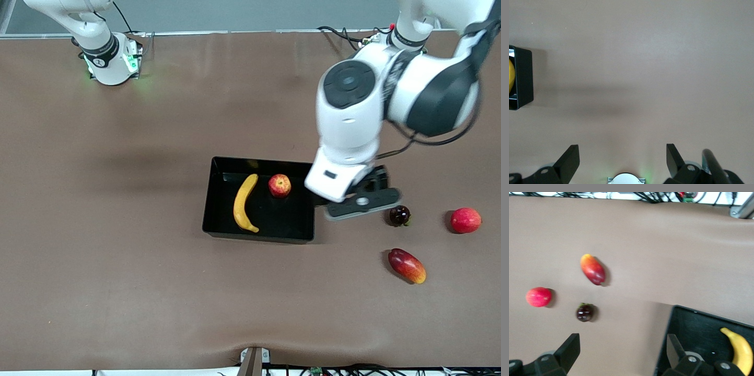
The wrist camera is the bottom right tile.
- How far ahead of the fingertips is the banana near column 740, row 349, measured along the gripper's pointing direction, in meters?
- Approximately 0.233 meters
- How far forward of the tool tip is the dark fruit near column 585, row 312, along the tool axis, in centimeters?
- Approximately 32.8 centimeters
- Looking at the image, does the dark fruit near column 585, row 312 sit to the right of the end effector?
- No
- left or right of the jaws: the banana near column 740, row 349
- Right
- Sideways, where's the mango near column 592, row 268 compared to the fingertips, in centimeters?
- Left by 12.3 centimeters
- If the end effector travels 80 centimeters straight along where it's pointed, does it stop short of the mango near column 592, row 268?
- No
